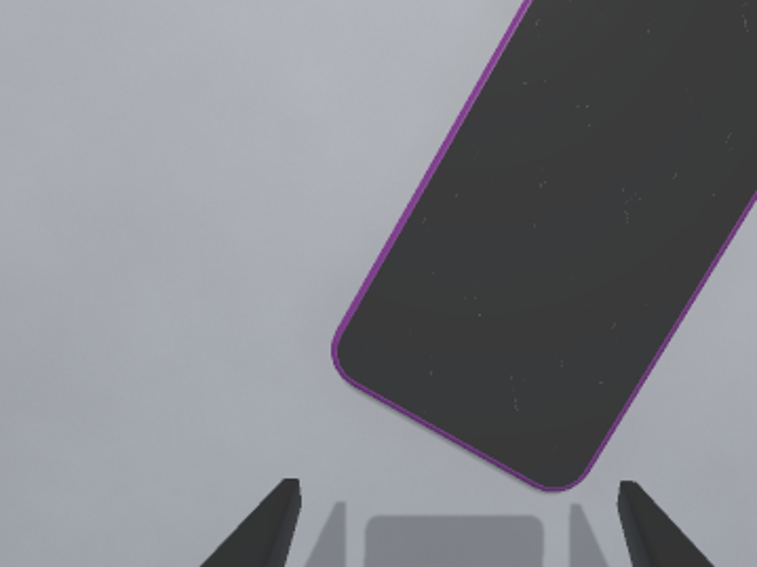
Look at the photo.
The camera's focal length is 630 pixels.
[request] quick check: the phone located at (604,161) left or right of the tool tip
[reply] right
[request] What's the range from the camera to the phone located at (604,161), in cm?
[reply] 16.1 cm
